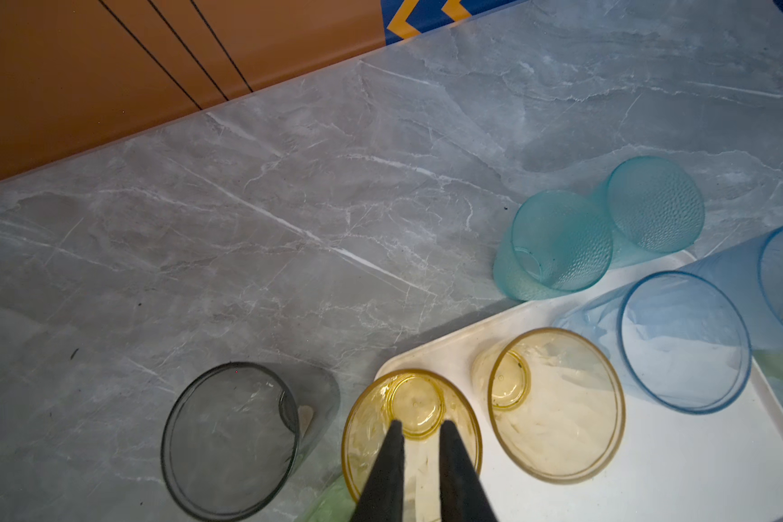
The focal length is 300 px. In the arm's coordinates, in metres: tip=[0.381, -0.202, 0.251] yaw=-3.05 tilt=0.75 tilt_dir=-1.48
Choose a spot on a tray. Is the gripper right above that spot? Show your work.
Tray: at (715, 477)
Spot straight below the gripper: (420, 384)
Offset right in the picture ≈ 0.290 m
Offset up in the picture ≈ -0.083 m
Picture right, in the arm's axes = (cos(yaw), sin(yaw)) = (cos(-3.05), sin(-3.05)) = (-0.996, -0.091)
Picture up, in the arm's axes = (-sin(yaw), cos(yaw)) = (0.091, -0.996)
Move = offset right × picture right + offset up × picture up = 0.290 × (-0.996, -0.091) + (-0.083) × (0.091, -0.996) = (-0.296, 0.056) m
Target = tip + move = (0.381, -0.202) + (-0.296, 0.056) = (0.085, -0.146) m
Distance to move = √((-0.296)² + 0.056²) = 0.301 m
Lined up (within 0.02 m)? 0.301 ≥ 0.02, so no
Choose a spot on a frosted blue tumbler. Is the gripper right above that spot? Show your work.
Frosted blue tumbler: at (691, 322)
Spot straight below the gripper: (420, 384)
Offset right in the picture ≈ 0.199 m
Offset up in the picture ≈ 0.046 m
Picture right, in the arm's axes = (cos(yaw), sin(yaw)) = (cos(-3.05), sin(-3.05)) = (-0.996, -0.091)
Picture up, in the arm's axes = (-sin(yaw), cos(yaw)) = (0.091, -0.996)
Move = offset right × picture right + offset up × picture up = 0.199 × (-0.996, -0.091) + 0.046 × (0.091, -0.996) = (-0.194, -0.064) m
Target = tip + move = (0.381, -0.202) + (-0.194, -0.064) = (0.187, -0.266) m
Distance to move = √((-0.194)² + (-0.064)²) = 0.204 m
Lined up (within 0.02 m)? 0.204 ≥ 0.02, so no
